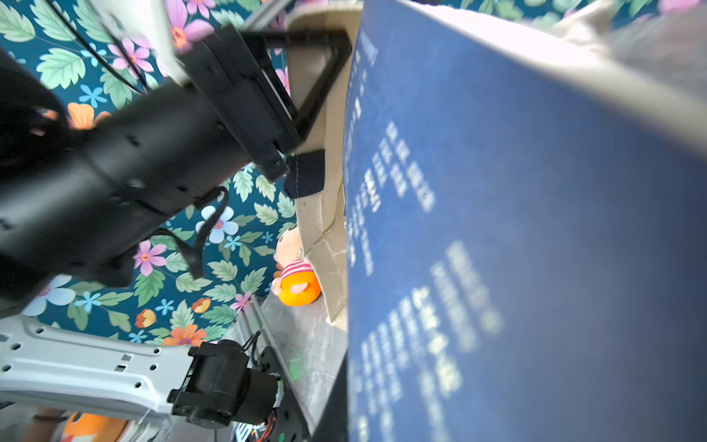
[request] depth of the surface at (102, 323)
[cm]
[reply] 54 centimetres
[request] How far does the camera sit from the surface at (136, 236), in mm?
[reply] 135 millimetres
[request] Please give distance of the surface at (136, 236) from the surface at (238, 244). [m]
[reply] 0.55 metres
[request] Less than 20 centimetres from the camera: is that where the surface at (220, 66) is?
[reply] yes
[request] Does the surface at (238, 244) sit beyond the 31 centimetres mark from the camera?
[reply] yes
